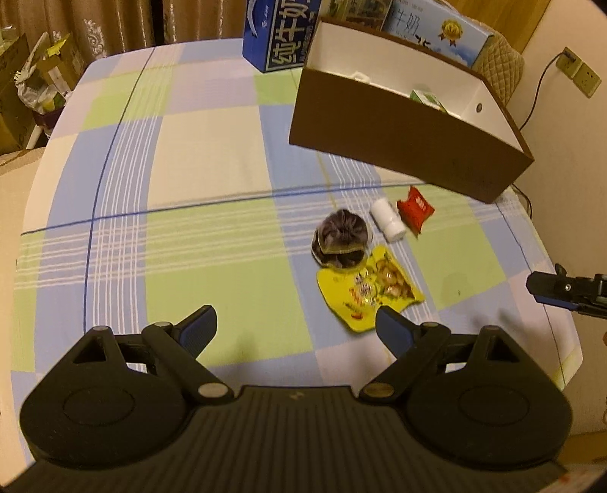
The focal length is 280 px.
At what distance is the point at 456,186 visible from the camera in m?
0.373

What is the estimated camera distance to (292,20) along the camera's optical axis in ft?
1.209

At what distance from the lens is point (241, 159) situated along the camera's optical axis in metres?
0.342

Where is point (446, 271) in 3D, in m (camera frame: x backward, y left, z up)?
(-0.311, -0.183, -0.037)

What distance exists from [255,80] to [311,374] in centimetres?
45.4

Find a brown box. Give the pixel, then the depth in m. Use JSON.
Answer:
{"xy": [398, 133], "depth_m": 0.316}

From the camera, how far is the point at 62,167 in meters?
0.290

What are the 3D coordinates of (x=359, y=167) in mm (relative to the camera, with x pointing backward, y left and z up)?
(-368, -85, 100)

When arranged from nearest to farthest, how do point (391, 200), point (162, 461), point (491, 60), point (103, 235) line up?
point (162, 461) → point (103, 235) → point (391, 200) → point (491, 60)

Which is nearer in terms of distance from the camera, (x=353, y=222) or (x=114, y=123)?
(x=353, y=222)

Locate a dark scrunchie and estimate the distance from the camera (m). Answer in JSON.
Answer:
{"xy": [340, 236], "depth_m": 0.271}

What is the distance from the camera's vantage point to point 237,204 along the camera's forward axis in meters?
0.311

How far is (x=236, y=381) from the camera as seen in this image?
22.2 centimetres

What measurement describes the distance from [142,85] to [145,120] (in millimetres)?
115

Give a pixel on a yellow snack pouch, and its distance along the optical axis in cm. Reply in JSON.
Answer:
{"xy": [370, 294], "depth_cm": 26.6}

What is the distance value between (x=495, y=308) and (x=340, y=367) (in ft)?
0.743

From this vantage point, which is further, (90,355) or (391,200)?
(391,200)

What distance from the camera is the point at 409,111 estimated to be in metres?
0.283

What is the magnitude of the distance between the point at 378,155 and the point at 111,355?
36.5 cm

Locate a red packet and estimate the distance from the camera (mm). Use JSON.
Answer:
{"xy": [415, 208], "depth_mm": 322}

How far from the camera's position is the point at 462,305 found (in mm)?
291
